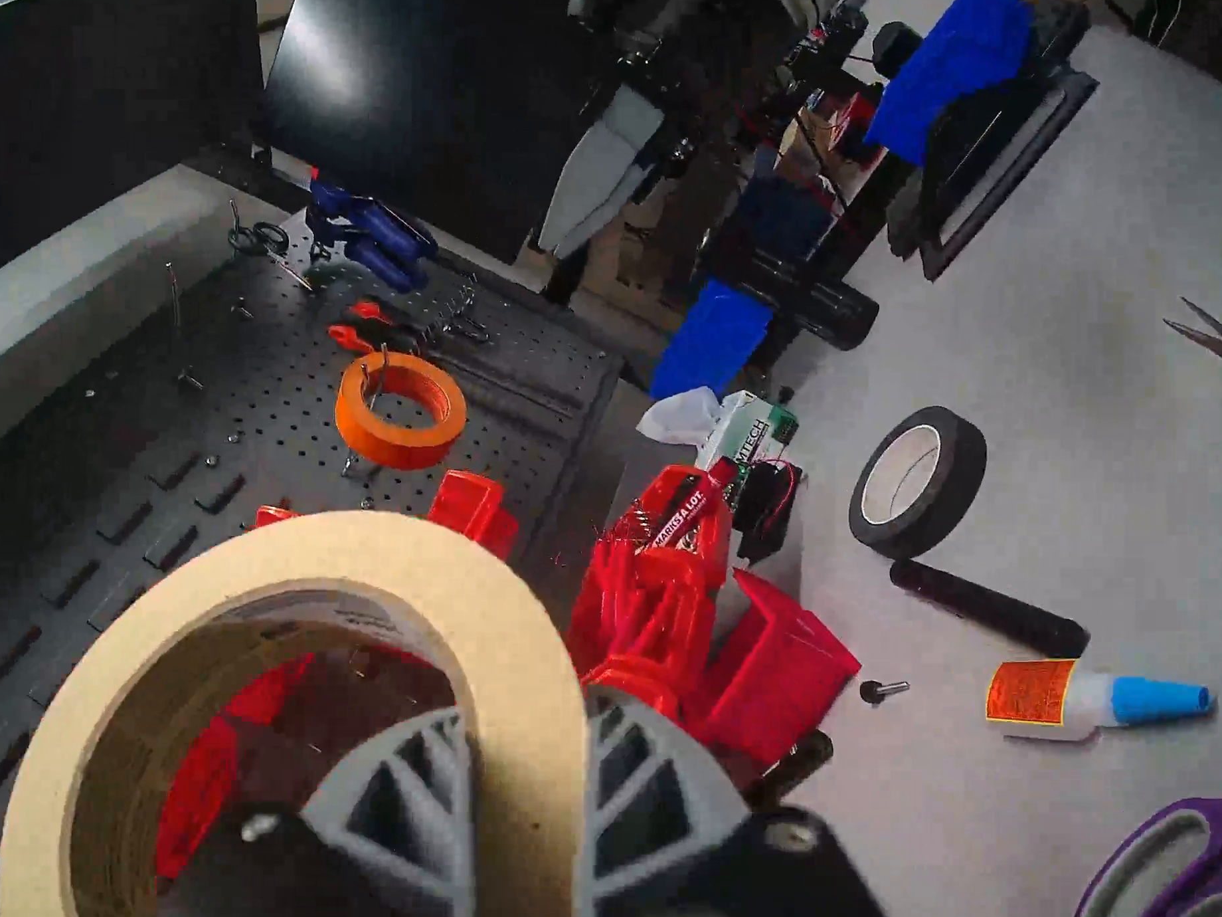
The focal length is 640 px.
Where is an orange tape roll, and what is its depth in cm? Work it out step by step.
Location: (407, 376)
Edge pixels: (339, 385), (458, 436)
Span in pixels = sqrt((458 - 339)**2 + (436 - 385)**2) = 129 px
True span ~ 11.6 cm
Depth = focal length * true span / span in pixels = 640 * 11.6 / 129 = 57.6 cm
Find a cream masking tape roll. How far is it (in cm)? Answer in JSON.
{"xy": [337, 577], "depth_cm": 13.2}
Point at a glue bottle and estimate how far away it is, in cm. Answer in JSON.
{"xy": [1045, 701], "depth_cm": 25.1}
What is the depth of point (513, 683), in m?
0.112
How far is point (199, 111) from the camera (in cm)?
80.4
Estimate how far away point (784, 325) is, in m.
0.956
